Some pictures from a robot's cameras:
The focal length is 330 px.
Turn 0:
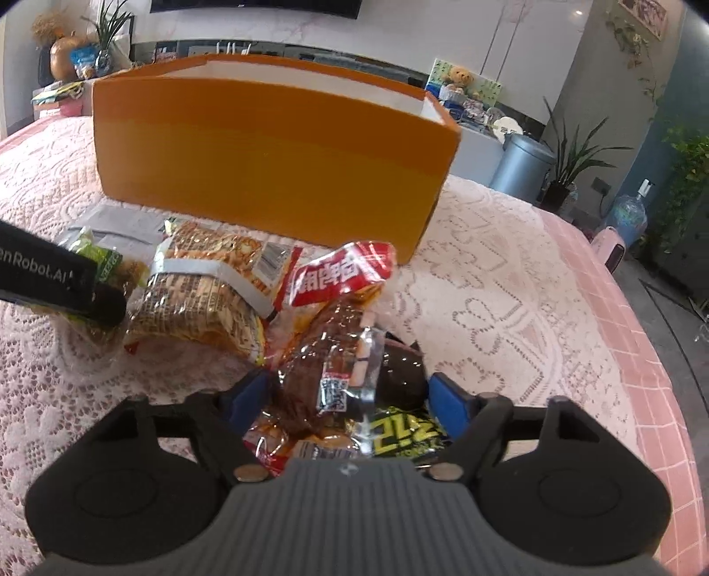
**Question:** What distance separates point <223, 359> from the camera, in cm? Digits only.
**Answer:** 16.7

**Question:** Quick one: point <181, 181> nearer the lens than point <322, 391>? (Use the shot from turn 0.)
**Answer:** no

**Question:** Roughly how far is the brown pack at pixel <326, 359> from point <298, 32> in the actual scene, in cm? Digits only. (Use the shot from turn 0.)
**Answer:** 185.0

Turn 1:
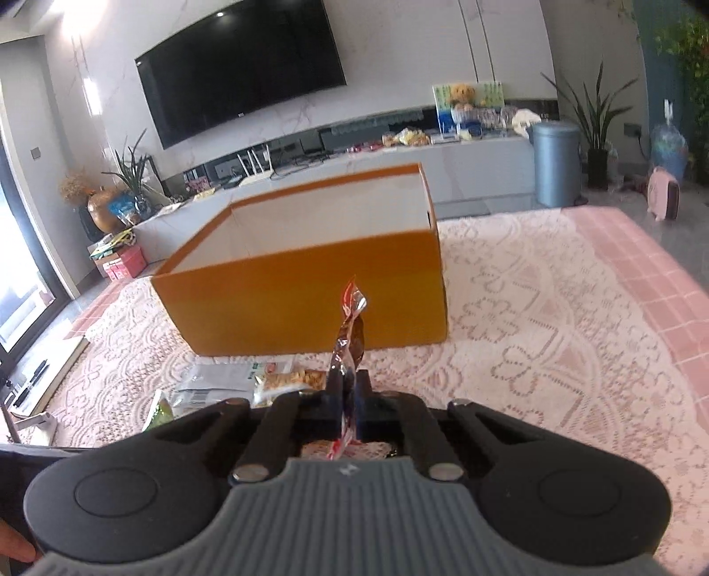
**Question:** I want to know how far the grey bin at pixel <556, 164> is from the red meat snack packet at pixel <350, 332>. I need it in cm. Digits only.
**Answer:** 153.0

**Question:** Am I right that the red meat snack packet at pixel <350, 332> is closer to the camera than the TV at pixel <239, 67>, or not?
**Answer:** yes

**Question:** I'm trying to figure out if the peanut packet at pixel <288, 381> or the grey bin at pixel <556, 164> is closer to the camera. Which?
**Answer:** peanut packet

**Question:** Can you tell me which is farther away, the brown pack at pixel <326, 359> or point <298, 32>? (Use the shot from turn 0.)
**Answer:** point <298, 32>

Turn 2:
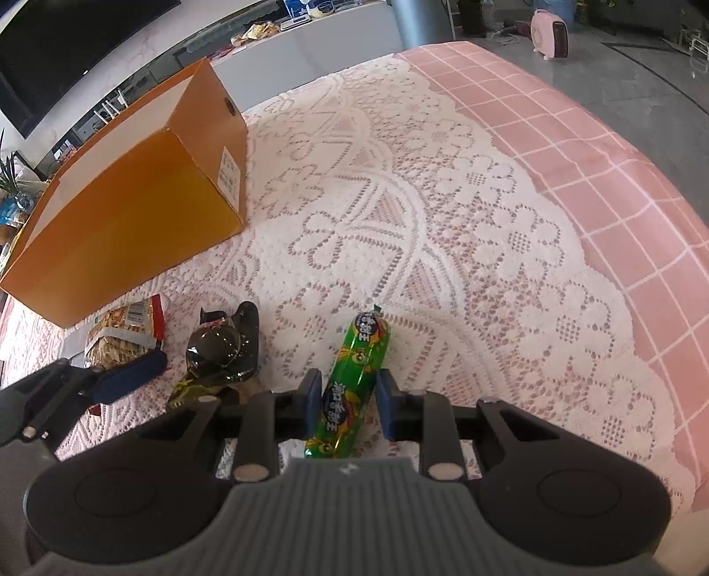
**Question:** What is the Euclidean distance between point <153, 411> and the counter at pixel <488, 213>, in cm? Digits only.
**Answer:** 27.8

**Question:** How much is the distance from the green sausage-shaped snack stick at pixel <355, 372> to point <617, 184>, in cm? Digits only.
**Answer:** 24.4

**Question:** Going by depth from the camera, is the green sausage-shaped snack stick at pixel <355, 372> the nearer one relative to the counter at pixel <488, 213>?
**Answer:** yes

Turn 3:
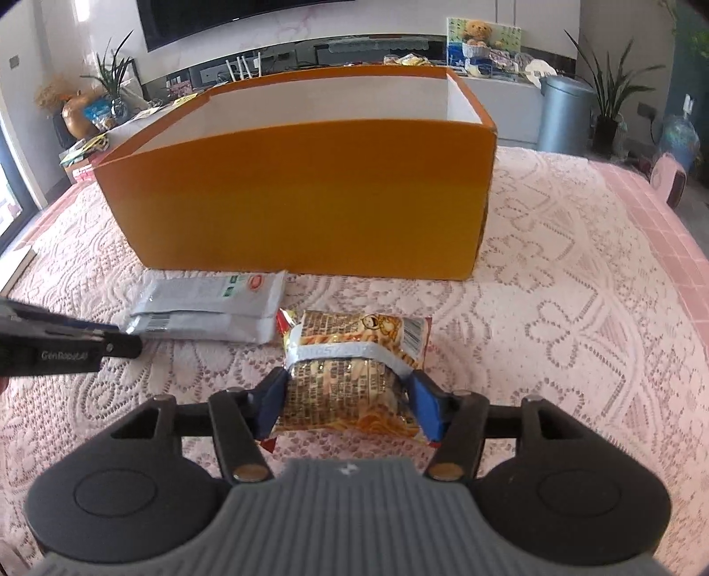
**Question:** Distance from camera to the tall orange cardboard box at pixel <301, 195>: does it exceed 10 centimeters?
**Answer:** yes

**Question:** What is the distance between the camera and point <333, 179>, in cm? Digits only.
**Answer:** 18.3

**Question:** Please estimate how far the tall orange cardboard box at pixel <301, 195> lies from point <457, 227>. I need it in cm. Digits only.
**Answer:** 9.8

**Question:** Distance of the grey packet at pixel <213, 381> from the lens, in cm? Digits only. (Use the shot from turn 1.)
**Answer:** 31.1

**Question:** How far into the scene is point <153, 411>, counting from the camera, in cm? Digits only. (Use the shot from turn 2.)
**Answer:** 20.5

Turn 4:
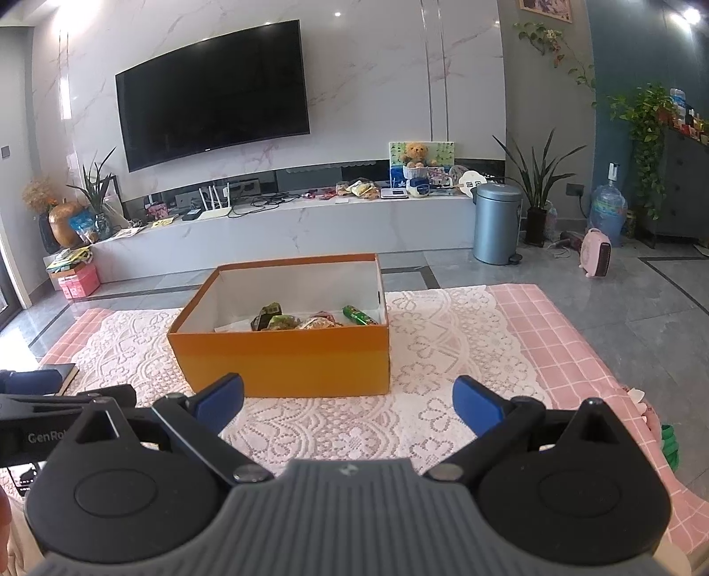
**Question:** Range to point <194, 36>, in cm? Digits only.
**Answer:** 134.1

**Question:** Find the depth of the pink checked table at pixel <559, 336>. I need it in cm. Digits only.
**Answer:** 49.6

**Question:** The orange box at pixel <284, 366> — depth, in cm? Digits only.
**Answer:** 40.9

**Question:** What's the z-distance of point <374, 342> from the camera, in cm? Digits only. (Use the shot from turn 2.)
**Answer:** 14.5

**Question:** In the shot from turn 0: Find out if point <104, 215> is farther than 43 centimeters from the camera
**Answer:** no

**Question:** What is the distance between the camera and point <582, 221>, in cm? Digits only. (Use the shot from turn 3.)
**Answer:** 27.0

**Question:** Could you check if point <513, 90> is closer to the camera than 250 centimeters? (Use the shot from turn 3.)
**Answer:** yes

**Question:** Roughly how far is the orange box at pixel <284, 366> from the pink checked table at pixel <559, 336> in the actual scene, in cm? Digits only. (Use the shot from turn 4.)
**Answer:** 45.6

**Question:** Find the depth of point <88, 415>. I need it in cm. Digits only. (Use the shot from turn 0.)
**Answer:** 11.9

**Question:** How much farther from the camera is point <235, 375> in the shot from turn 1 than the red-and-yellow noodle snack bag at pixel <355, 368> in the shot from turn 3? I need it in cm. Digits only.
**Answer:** 18.6

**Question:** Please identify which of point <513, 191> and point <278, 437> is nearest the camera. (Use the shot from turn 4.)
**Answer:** point <278, 437>

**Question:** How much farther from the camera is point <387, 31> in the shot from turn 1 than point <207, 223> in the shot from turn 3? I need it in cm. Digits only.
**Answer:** 107.8

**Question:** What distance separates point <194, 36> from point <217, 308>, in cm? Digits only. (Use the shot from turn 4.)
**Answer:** 187.7

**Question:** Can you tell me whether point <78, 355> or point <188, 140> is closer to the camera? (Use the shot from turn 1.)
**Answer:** point <78, 355>

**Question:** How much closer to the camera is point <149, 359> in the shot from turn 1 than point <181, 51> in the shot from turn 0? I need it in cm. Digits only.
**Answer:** 95.8

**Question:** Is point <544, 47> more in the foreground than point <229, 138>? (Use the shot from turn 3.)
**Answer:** no

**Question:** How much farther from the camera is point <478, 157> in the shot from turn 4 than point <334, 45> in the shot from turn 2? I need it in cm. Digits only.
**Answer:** 59.0

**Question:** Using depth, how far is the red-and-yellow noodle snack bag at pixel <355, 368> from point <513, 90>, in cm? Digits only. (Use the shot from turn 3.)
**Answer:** 160.3

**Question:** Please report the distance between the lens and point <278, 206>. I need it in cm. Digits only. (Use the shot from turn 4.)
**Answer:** 176.0

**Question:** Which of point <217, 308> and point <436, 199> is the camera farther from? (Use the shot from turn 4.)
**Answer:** point <436, 199>

